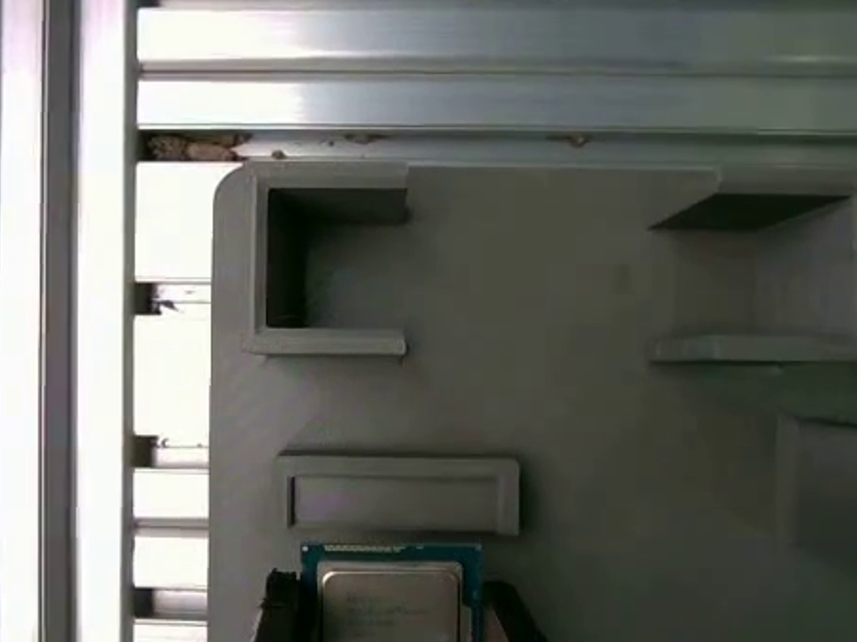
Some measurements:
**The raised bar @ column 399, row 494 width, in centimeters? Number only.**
1.8

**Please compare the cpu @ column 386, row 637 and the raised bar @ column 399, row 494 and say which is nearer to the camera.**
cpu

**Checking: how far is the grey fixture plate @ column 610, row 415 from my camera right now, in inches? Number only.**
7.3

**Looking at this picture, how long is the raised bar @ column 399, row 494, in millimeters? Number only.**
56

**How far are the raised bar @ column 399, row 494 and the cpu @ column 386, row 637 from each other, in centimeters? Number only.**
3.5

